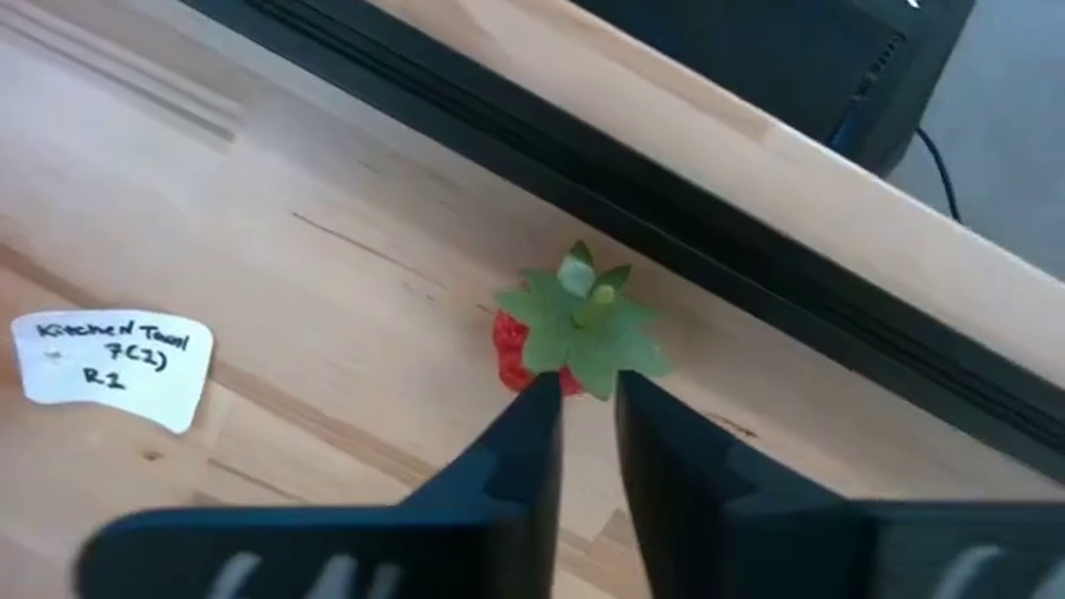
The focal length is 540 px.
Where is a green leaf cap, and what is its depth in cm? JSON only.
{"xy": [573, 333], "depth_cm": 12.6}
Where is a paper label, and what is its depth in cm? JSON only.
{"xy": [108, 366], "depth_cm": 16.0}
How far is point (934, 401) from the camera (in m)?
0.15
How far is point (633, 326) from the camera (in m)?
0.13
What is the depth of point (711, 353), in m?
0.15
